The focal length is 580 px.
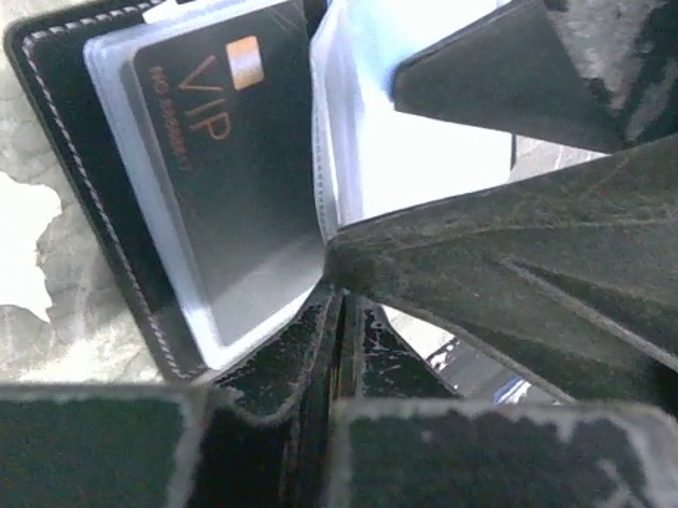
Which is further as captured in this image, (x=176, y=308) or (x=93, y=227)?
(x=176, y=308)

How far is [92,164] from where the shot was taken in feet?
0.419

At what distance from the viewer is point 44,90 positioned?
11.7cm

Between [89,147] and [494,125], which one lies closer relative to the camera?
[89,147]

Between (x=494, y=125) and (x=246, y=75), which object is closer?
(x=246, y=75)

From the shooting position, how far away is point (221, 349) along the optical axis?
167 millimetres

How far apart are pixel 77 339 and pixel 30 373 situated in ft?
0.041

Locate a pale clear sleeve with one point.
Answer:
(124, 114)

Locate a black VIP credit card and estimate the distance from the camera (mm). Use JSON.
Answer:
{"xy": [220, 150], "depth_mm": 142}

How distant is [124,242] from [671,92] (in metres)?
0.142

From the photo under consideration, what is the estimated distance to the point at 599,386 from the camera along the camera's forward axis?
10.9cm

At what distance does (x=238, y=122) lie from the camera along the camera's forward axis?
0.464 ft

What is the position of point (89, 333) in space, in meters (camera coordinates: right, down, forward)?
(-0.062, 0.020, 0.149)

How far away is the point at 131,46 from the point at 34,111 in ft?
0.077

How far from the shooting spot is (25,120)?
12.1 centimetres

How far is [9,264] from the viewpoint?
131 mm

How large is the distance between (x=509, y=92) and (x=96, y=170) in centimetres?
10.6

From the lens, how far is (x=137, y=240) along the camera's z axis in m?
0.141

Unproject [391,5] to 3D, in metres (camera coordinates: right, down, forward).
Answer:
(0.015, -0.071, 0.161)
